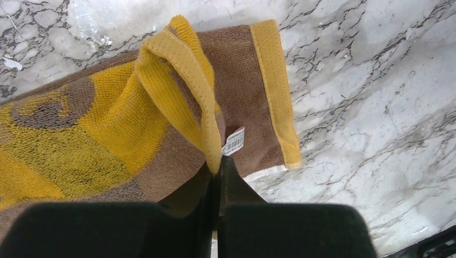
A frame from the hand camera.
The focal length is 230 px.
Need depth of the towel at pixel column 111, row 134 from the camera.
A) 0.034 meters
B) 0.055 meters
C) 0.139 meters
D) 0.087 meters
C) 0.139 meters
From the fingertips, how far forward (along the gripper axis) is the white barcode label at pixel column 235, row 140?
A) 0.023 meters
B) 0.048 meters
A) 0.023 meters
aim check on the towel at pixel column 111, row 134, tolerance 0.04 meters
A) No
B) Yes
A) No
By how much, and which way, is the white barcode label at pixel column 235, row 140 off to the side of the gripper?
Right 0.011 meters
